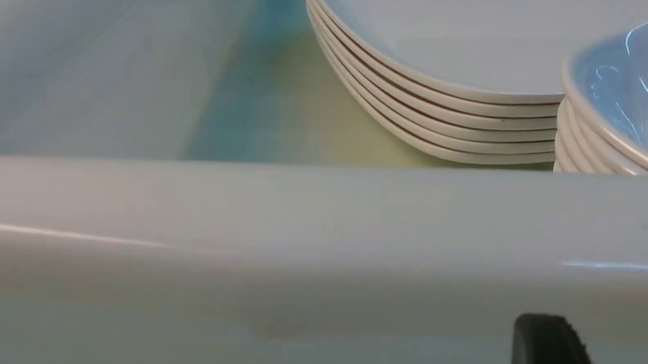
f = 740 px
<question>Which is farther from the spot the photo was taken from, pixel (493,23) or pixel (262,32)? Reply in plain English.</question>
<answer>I'd go with pixel (262,32).</answer>
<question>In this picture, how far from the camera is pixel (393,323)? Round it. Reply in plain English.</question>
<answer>13 cm or so.</answer>
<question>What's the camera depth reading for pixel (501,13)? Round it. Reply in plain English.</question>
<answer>The camera is 44 cm from pixel (501,13).</answer>
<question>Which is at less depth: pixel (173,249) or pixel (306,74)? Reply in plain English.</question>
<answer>Pixel (173,249) is nearer.</answer>
